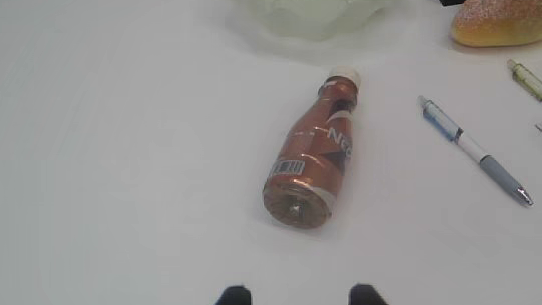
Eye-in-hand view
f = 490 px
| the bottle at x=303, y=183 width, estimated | 0.054m. |
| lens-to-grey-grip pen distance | 0.470m. |
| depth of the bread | 0.493m. |
